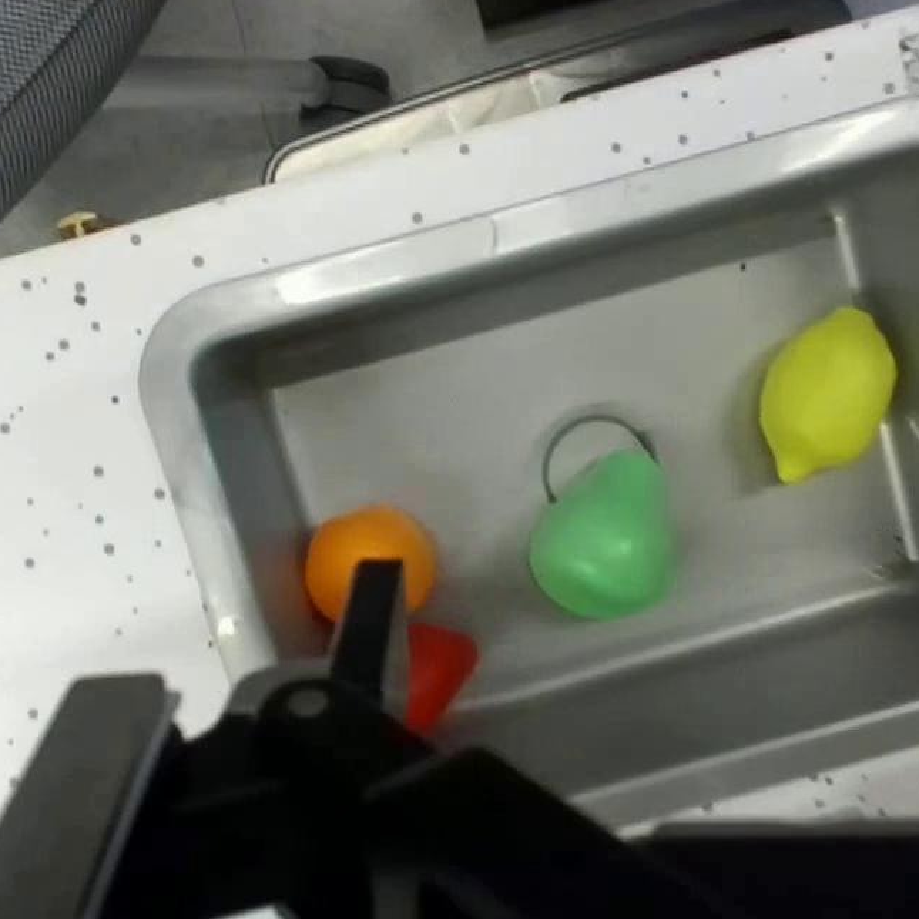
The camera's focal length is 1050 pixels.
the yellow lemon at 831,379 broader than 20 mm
Yes

